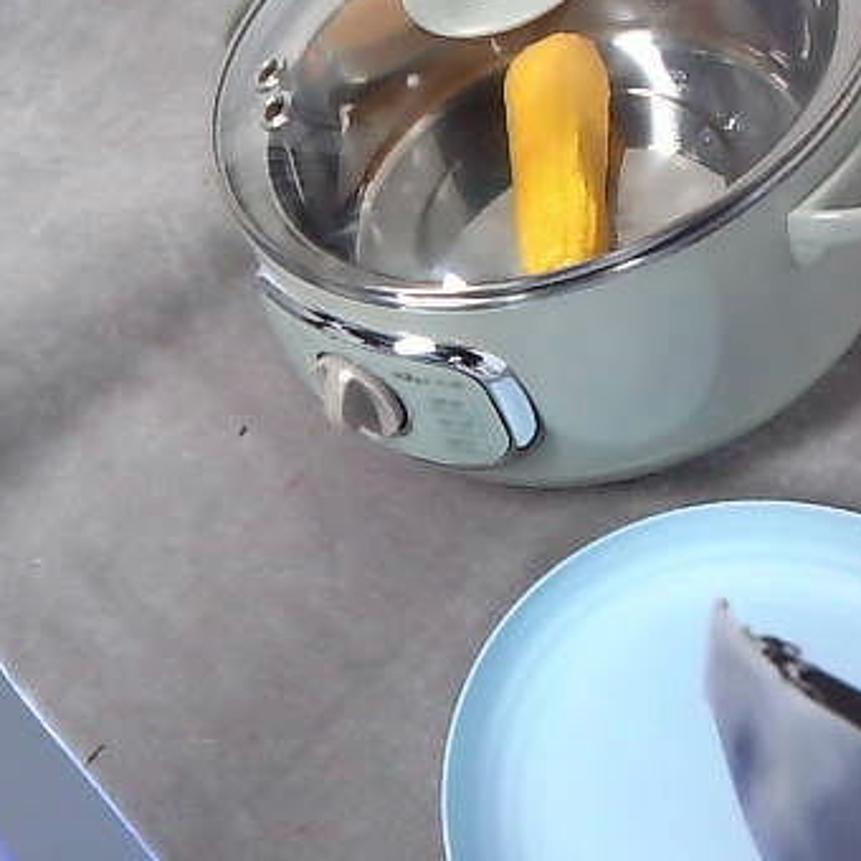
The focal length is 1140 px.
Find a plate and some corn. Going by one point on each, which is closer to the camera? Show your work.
Plate: at (609, 753), depth: about 39.4 cm
Corn: at (558, 145), depth: about 44.4 cm
Compare the depths: 39.4 < 44.4
Answer: plate
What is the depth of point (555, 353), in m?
0.359
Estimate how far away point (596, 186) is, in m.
0.442
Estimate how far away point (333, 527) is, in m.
0.491
